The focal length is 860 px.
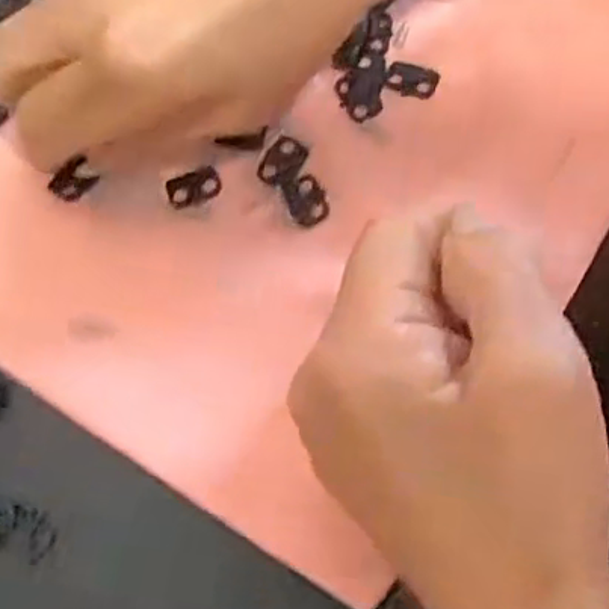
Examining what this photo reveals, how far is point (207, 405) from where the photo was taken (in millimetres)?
265

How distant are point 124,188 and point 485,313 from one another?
150 mm

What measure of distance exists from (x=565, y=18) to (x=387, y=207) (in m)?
0.098

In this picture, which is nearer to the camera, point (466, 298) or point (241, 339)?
point (466, 298)

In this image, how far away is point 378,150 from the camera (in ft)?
0.952

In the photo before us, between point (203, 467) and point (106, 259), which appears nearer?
point (203, 467)

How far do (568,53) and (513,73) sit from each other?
2.0 cm

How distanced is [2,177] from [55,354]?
69mm

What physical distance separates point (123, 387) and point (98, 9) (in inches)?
4.40

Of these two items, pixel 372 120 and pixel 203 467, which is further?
pixel 372 120

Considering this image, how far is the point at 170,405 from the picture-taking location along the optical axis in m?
0.266

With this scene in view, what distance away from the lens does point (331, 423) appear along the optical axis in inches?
7.74

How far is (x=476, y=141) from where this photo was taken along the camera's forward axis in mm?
287

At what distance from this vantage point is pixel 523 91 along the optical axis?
29.3 centimetres

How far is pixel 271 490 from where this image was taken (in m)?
0.251

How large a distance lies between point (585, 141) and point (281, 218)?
0.103m

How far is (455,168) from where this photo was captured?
28.3 cm

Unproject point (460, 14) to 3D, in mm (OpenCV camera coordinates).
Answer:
(56, -104, 308)

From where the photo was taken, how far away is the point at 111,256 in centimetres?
28.9

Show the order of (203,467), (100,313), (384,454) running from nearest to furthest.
1. (384,454)
2. (203,467)
3. (100,313)

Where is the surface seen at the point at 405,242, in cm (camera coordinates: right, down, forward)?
(2.6, -1.6, 21.7)

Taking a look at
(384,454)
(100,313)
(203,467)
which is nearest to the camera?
(384,454)

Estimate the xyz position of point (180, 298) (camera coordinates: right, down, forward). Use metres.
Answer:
(-0.040, -0.002, 0.282)
